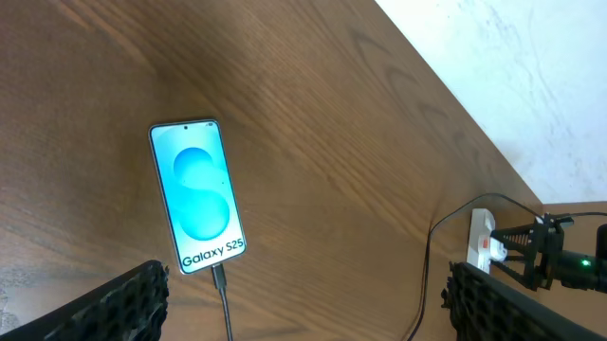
Operator: is the gripper right of the phone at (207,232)
Robot: yes
Operator: Compute the distance along the gripper's forward axis from the finger tips to the phone. Roughly is fine.
Robot: 179 mm
